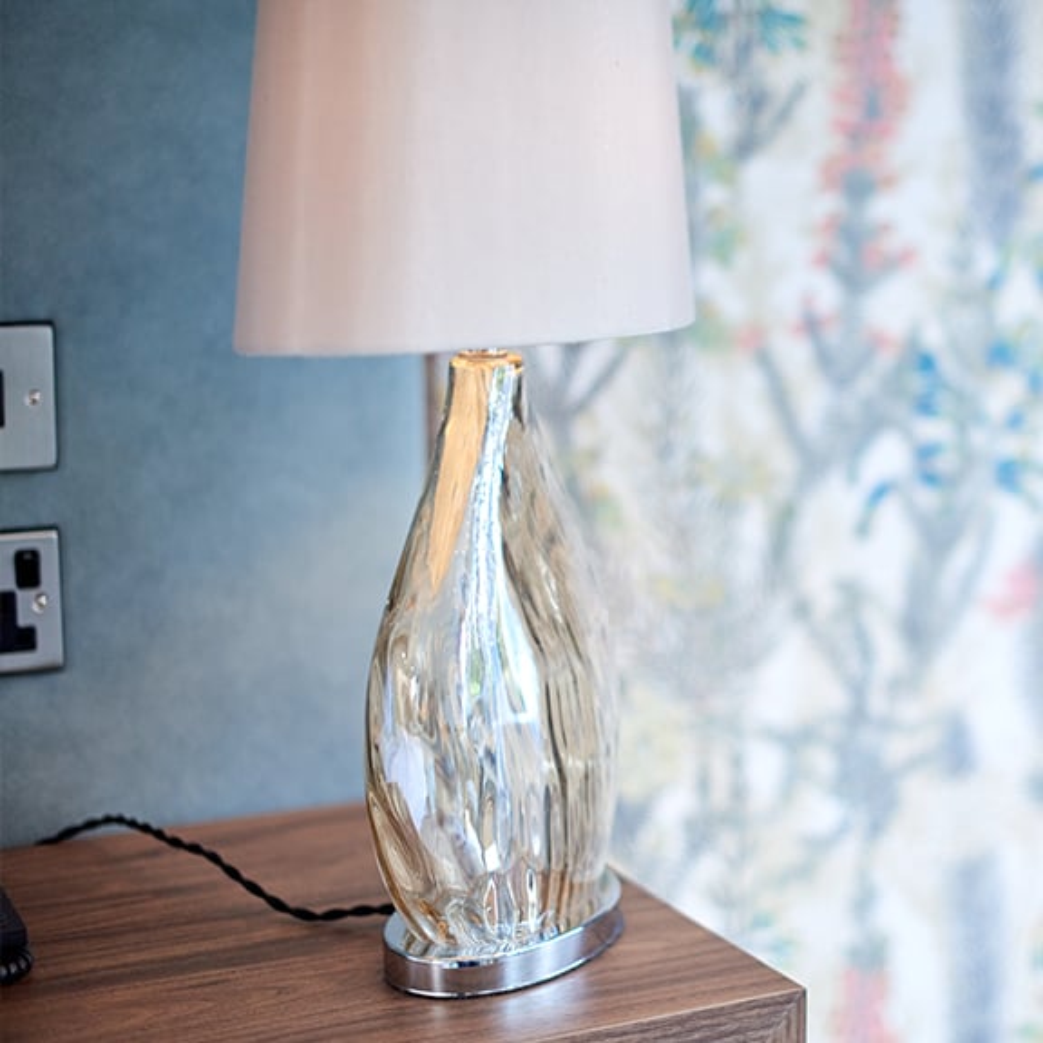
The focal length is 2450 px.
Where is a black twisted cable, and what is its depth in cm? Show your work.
Pixel: (221, 866)
Opposite edges: (44, 837), (388, 913)
Size in pixels = √((388 - 44)² + (913 - 837)²) = 352 px
Real size ≈ 19.7 cm
Distance = focal length × real size / size in pixels = 2450 × 19.7 / 352 = 137.1 cm
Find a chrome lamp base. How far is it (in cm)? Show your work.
Pixel: (498, 966)
Opposite edges: (384, 976), (621, 931)
Size in pixels = √((621 - 384)² + (976 - 931)²) = 241 px
Real size ≈ 12.6 cm
Distance = focal length × real size / size in pixels = 2450 × 12.6 / 241 = 128.1 cm
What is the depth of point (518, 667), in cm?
127.3
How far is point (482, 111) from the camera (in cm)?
118.9
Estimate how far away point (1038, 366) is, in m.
1.77
